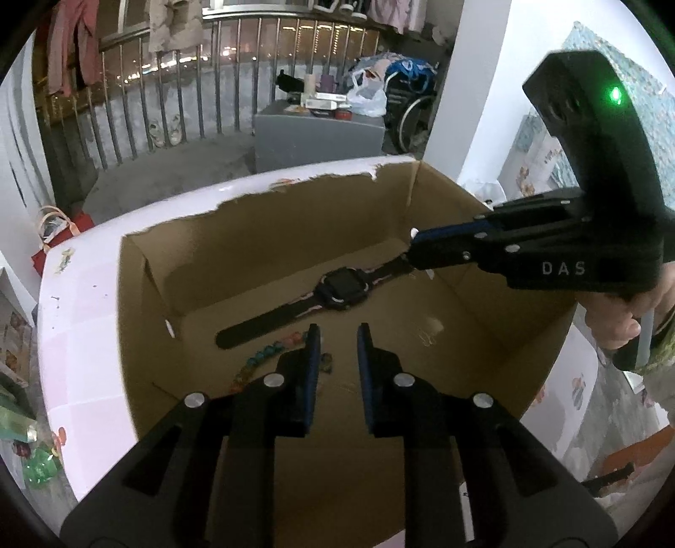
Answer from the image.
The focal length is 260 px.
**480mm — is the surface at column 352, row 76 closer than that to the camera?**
No.

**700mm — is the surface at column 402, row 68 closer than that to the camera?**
No.

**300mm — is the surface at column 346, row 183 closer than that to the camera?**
Yes.

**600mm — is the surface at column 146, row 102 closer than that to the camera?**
No.

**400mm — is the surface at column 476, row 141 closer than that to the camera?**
No.

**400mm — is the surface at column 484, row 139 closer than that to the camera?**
No.

